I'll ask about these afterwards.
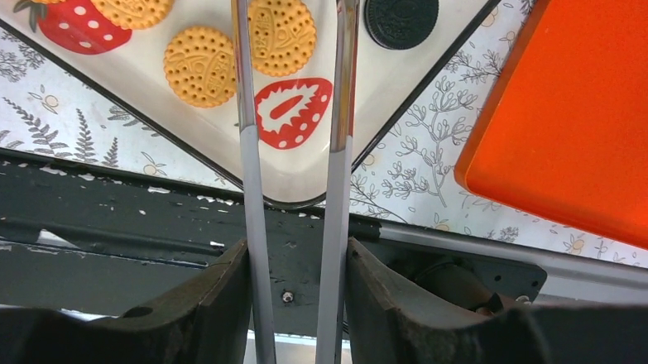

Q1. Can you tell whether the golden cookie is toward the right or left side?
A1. left

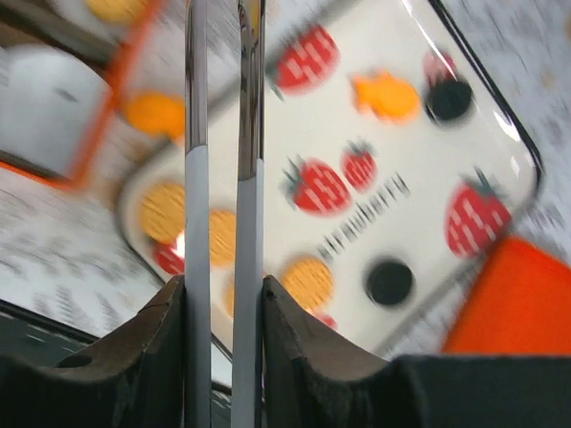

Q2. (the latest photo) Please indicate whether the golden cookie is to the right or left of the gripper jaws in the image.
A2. left

